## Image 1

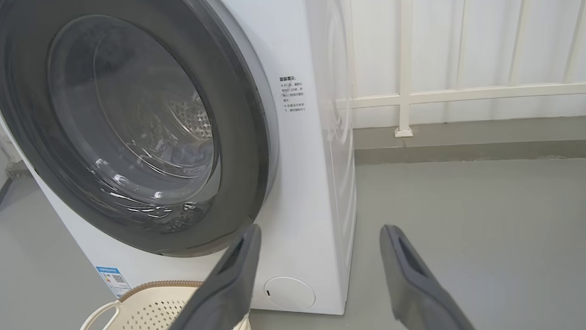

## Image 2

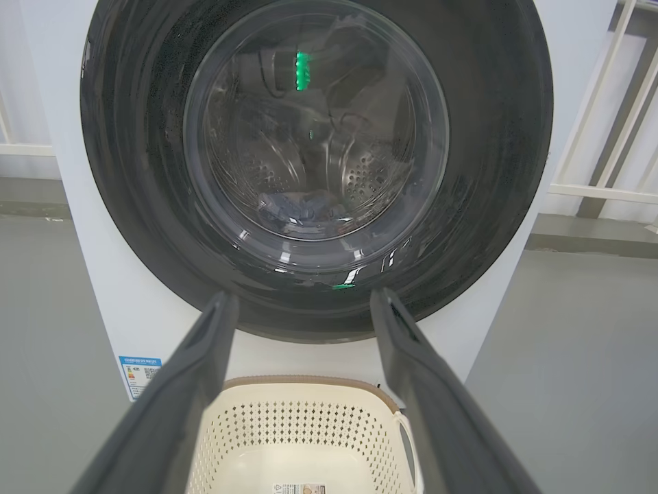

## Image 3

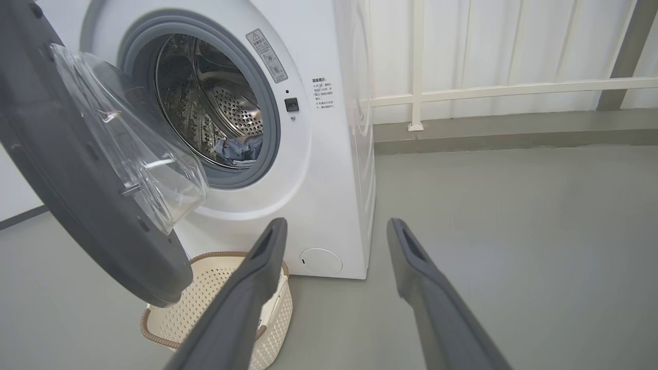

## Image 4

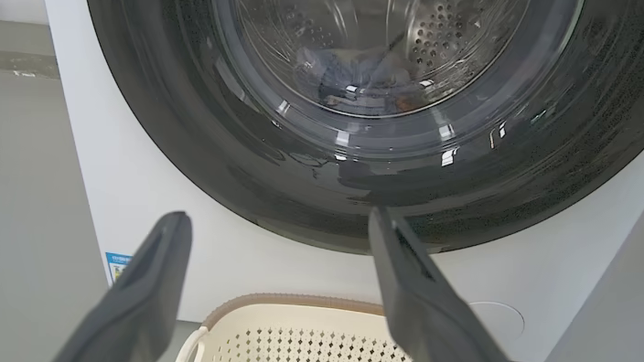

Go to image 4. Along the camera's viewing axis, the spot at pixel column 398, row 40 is 37.8 cm out.
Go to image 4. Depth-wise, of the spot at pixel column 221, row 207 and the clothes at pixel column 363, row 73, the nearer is the clothes at pixel column 363, row 73.
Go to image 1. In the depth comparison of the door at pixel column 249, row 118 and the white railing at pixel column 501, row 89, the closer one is the door.
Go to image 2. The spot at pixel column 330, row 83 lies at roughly 34.4 cm from the camera.
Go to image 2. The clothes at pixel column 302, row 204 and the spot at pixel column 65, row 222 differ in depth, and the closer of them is the clothes at pixel column 302, row 204.
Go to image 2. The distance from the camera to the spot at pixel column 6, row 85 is 85.8 cm.
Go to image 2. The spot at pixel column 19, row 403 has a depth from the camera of 52.2 cm.
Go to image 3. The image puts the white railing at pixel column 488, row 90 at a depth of 101.2 cm.
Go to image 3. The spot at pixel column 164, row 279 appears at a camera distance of 25.2 cm.
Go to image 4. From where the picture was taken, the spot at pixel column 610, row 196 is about 43.3 cm away.
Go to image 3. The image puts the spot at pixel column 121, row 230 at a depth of 20.8 cm.
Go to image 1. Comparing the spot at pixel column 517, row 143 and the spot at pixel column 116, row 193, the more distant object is the spot at pixel column 517, row 143.
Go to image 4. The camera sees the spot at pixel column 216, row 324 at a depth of 46.0 cm.
